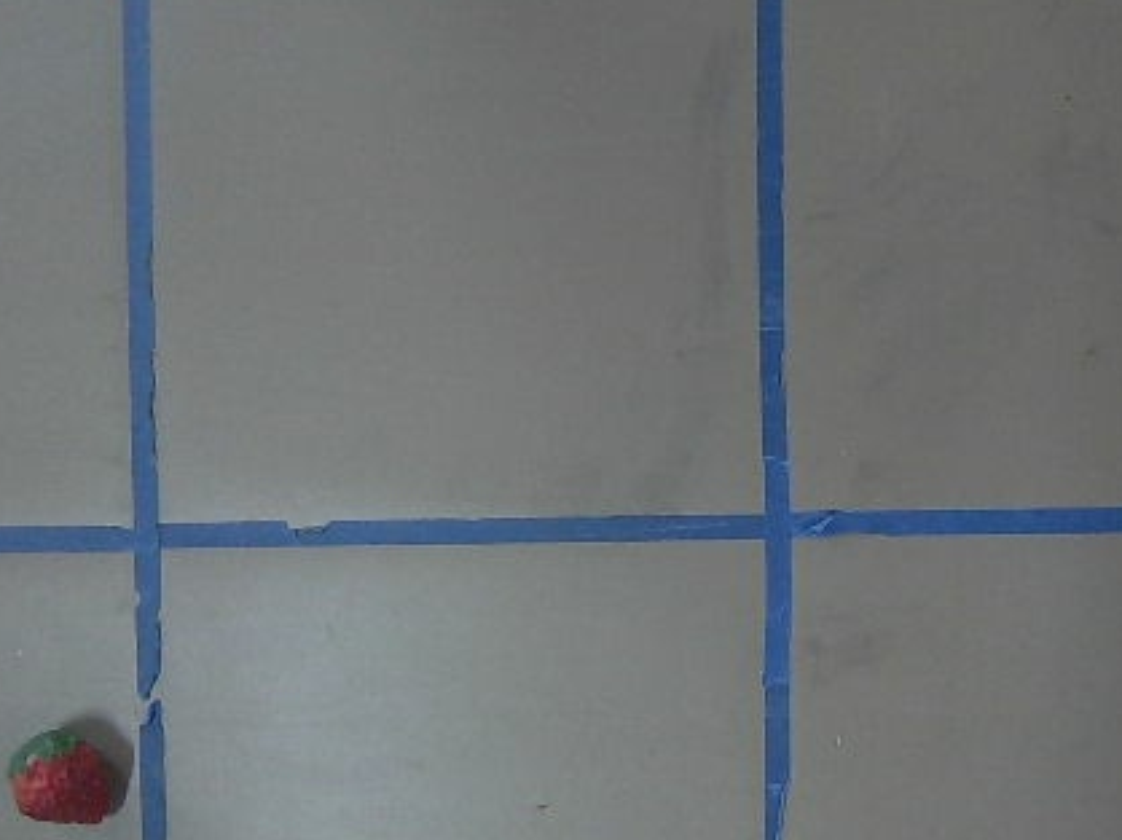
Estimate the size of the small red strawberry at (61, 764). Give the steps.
Actual size ≈ 3.4 cm
Endpoints: (61, 731), (61, 822)
Size in the image = 822 − 731 = 91 px
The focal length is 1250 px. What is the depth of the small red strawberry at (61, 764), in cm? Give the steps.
Distance from the camera = focal length × actual size ÷ size in the image = 1250 × 3.4 ÷ 91 = 46.7 cm
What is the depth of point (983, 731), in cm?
49.4
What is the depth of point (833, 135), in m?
0.483
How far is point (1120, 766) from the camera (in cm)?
49.6
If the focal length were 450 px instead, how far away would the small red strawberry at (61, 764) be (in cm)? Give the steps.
Distance from the camera = focal length × actual size ÷ size in the image = 450 × 3.4 ÷ 91 = 16.8 cm
